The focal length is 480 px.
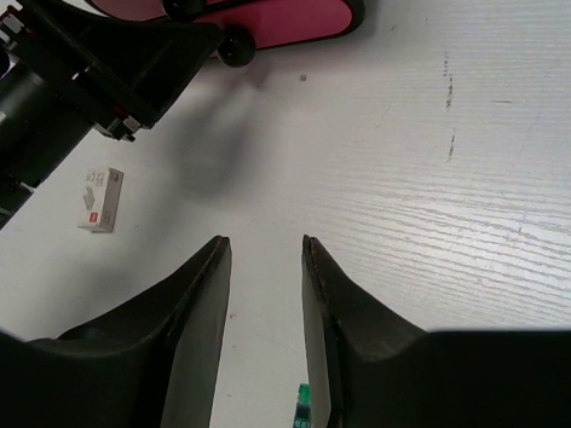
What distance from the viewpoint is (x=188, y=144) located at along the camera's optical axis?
40.0cm

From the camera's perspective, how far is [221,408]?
0.322 m

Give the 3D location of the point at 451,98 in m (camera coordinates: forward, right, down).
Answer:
(0.294, 0.104, -0.073)

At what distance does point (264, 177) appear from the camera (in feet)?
1.155

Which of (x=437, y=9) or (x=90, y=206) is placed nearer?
(x=437, y=9)

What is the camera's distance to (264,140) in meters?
0.360

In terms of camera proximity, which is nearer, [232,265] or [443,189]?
[443,189]

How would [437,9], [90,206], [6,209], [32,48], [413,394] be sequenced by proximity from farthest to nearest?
[90,206]
[437,9]
[6,209]
[32,48]
[413,394]

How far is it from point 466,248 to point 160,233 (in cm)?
23.9

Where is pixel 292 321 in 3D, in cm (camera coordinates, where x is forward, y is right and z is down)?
(31.2, 0.4, 7.0)

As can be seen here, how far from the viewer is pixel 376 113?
318mm

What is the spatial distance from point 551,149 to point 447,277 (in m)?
0.091

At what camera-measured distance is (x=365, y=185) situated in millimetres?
309

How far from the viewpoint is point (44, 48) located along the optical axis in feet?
0.813

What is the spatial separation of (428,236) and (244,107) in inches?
7.18

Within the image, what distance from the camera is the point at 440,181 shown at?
0.935 ft

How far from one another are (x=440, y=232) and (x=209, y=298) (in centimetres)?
19.6

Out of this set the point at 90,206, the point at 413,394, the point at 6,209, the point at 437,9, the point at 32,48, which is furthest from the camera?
the point at 90,206

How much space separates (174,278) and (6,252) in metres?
0.474

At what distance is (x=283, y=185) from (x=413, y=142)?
9.6 centimetres

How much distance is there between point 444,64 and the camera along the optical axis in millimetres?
302

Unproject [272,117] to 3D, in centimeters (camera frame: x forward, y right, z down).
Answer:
(36.2, -1.0, -7.4)
